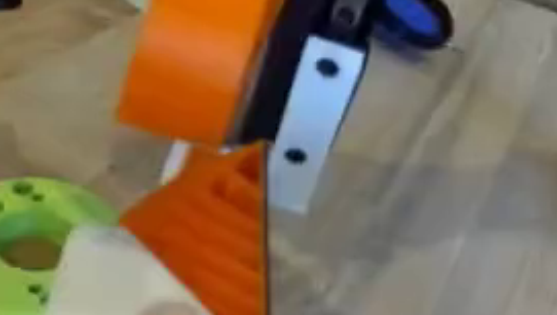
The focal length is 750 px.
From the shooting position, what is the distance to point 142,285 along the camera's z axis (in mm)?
117

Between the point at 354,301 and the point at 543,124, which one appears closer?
the point at 354,301

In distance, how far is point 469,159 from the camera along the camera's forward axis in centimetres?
52.5

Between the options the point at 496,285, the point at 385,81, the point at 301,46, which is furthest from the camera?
the point at 385,81

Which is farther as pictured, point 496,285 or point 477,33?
point 477,33

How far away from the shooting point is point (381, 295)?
398 millimetres

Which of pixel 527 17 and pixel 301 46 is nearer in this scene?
pixel 301 46

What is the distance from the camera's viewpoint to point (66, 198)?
36.2 cm

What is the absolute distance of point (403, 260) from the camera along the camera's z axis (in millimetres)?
425

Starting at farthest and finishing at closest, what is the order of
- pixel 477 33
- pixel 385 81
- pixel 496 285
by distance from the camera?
pixel 477 33 → pixel 385 81 → pixel 496 285

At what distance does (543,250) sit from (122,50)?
0.305 meters

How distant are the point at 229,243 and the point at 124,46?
41.5 centimetres

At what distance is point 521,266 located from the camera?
449 millimetres

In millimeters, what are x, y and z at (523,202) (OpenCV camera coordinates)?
(162, 30, 502)

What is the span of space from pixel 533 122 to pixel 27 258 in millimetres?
409

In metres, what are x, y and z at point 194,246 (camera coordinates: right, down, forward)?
(-0.014, 0.015, 0.126)

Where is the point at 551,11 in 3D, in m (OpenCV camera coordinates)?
(0.291, -0.156, 0.801)

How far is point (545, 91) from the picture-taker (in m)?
0.644

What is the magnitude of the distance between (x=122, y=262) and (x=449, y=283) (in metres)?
0.326

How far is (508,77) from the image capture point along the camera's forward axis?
0.646 m

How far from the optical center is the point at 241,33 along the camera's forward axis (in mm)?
124

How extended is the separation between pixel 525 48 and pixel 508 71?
0.199 feet

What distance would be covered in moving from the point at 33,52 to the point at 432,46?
1.028 ft
